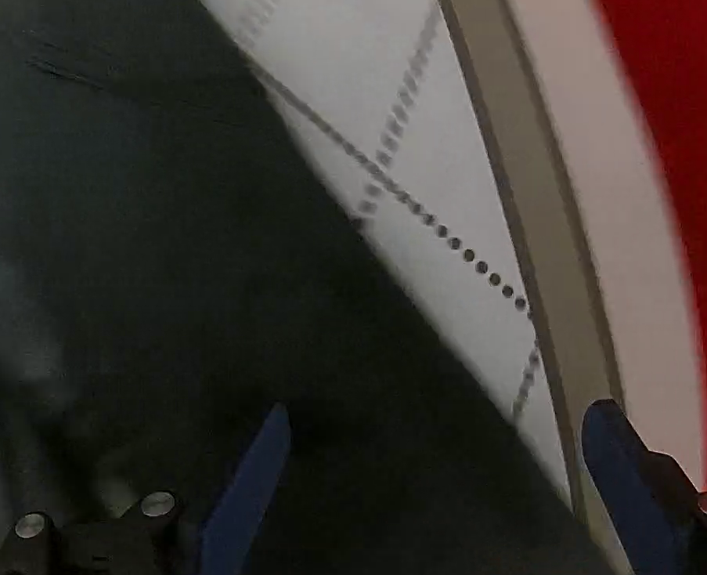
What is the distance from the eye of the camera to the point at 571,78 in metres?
0.11

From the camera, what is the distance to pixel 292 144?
125mm

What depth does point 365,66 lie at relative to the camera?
117 millimetres

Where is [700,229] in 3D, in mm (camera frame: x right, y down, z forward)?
(99, -17, 112)

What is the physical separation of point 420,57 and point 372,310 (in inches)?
2.71

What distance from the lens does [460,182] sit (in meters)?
0.12

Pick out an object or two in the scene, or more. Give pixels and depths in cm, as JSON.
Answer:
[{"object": "white sheet", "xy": [359, 6], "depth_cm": 11.4}]

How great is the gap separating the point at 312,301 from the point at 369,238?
2.3 cm

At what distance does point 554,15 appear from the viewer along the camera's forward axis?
0.361ft

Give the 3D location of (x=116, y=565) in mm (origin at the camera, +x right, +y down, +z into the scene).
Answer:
(-38, 41, 58)

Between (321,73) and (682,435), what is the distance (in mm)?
154

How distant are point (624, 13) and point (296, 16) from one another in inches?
3.70

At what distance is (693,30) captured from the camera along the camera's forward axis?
102mm

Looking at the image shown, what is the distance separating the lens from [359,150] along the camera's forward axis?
0.12 metres

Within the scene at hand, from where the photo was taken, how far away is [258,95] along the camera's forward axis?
12.4 cm
